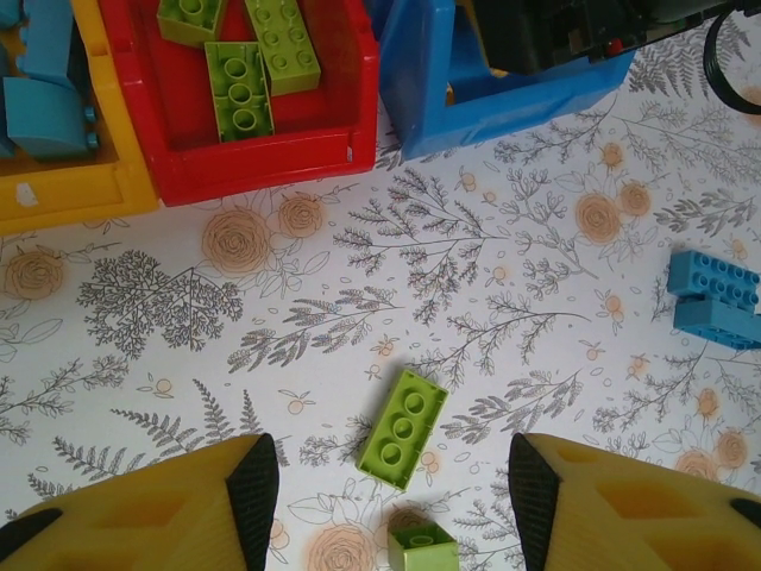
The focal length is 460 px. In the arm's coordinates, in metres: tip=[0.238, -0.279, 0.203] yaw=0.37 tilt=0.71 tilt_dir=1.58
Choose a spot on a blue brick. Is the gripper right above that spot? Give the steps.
Blue brick: at (702, 276)
Going straight down, the gripper lands at: (300, 408)
Offset right in the picture ≈ 0.286 m
Offset up in the picture ≈ 0.085 m
Picture right, in the arm's axes = (cos(yaw), sin(yaw)) = (cos(0.37), sin(0.37)) = (0.932, 0.362)
Picture up, in the arm's axes = (-sin(yaw), cos(yaw)) = (-0.362, 0.932)
Move = offset right × picture right + offset up × picture up = 0.286 × (0.932, 0.362) + 0.085 × (-0.362, 0.932) = (0.236, 0.183) m
Target = tip + move = (0.238, -0.279) + (0.236, 0.183) = (0.474, -0.096) m
Length of the move = √(0.236² + 0.183²) = 0.299 m
Lined up (within 0.02 m)? 0.299 ≥ 0.02, so no
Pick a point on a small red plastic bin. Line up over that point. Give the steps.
Small red plastic bin: at (324, 137)
Going straight down, the gripper lands at: (300, 408)
Offset right in the picture ≈ 0.005 m
Offset up in the picture ≈ 0.147 m
Picture right, in the arm's axes = (cos(yaw), sin(yaw)) = (cos(0.37), sin(0.37)) = (0.932, 0.362)
Picture up, in the arm's axes = (-sin(yaw), cos(yaw)) = (-0.362, 0.932)
Move = offset right × picture right + offset up × picture up = 0.005 × (0.932, 0.362) + 0.147 × (-0.362, 0.932) = (-0.049, 0.139) m
Target = tip + move = (0.238, -0.279) + (-0.049, 0.139) = (0.189, -0.140) m
Length of the move = √((-0.049)² + 0.139²) = 0.147 m
Lined up before the move (within 0.02 m)? 0.147 ≥ 0.02, so no
